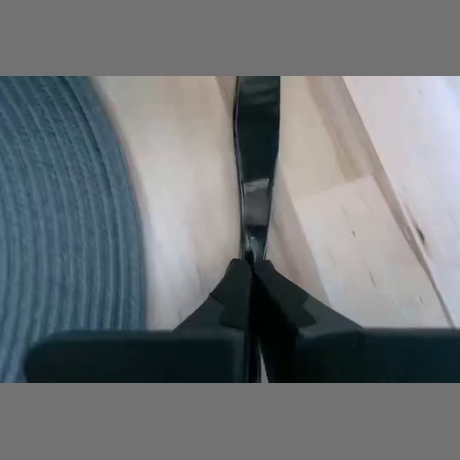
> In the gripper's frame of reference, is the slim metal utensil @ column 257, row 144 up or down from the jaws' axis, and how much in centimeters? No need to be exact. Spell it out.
five centimetres up
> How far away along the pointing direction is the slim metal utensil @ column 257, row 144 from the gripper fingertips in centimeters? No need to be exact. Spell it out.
two centimetres
